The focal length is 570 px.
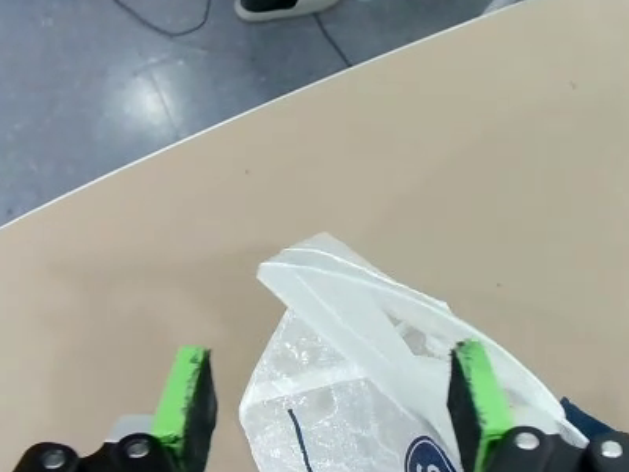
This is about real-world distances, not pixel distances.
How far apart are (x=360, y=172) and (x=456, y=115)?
0.305 ft

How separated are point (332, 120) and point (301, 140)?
0.029 meters

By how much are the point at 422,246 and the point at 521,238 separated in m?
0.084

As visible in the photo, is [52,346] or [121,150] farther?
[121,150]

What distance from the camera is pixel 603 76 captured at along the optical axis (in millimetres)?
460

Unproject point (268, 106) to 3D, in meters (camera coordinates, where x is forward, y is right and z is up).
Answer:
(0.403, -0.034, 0.093)

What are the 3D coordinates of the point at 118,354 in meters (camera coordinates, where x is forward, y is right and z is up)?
(0.362, -0.131, -0.080)

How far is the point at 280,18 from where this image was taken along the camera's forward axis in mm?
1358

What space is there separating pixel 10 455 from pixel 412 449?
0.285m

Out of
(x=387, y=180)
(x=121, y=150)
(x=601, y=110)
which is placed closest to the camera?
(x=387, y=180)

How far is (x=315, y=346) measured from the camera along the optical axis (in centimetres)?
38.5

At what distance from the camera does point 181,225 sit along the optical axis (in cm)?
38.1

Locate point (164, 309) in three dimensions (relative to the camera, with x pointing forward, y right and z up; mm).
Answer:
(372, -101, -50)

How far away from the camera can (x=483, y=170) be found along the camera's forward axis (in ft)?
1.396

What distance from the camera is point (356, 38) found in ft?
4.567

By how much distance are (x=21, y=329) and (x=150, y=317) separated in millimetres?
93

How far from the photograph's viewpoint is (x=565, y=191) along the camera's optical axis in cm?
43.6

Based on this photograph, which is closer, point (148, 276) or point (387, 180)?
point (148, 276)

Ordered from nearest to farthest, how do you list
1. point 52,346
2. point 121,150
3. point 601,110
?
point 52,346, point 601,110, point 121,150

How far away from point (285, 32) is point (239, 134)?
105.9 cm

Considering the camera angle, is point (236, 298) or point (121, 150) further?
point (121, 150)

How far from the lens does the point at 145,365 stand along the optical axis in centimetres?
36.4

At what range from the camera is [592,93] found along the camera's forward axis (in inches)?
17.91
